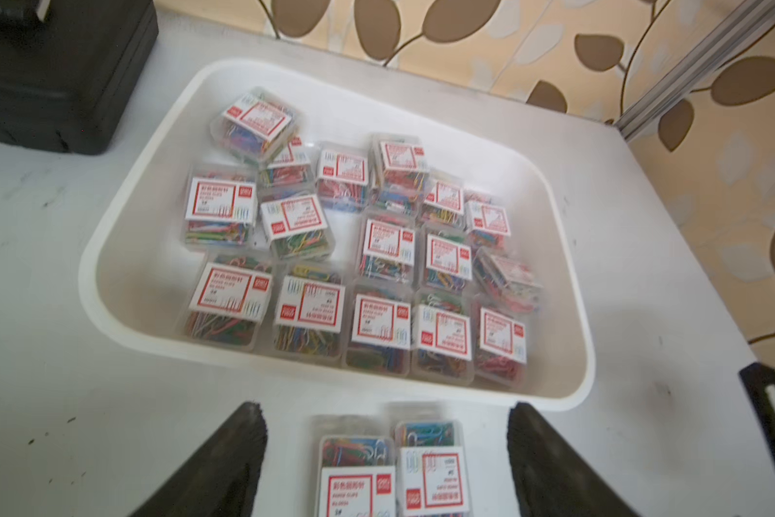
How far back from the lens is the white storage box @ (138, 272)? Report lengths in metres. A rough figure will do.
0.22 m
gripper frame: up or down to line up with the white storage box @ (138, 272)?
down
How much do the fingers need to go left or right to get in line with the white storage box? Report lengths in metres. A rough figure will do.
left 0.17 m
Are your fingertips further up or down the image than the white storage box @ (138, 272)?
down
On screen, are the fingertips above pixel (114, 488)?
yes
